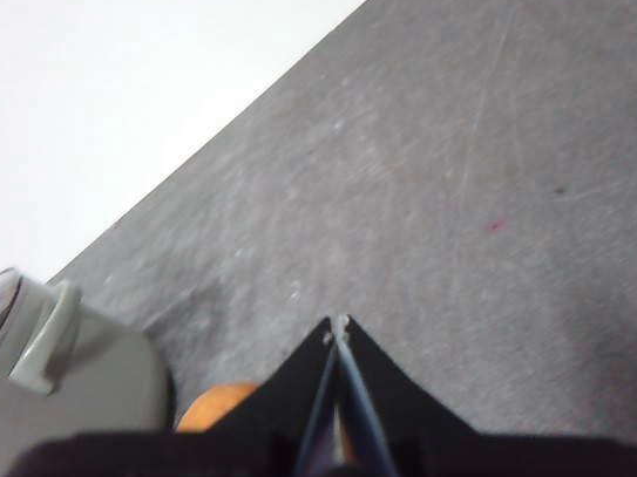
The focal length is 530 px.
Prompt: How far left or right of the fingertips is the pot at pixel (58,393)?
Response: 6.4in left

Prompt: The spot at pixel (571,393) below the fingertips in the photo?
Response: yes

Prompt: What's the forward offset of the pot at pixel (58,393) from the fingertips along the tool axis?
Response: 5.5in

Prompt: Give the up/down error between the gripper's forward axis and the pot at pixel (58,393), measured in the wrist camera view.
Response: 5.1in down

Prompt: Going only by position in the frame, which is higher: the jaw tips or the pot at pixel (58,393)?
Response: the jaw tips

